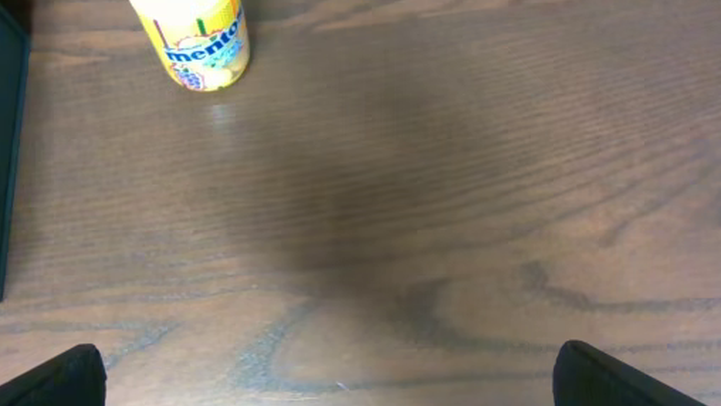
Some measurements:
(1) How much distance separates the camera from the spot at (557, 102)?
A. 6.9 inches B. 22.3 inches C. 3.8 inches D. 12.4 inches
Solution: D.
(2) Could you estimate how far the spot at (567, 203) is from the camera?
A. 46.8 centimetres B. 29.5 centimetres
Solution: B.
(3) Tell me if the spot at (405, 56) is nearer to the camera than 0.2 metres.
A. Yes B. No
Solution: B.
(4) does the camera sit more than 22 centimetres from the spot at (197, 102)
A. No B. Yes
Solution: B.
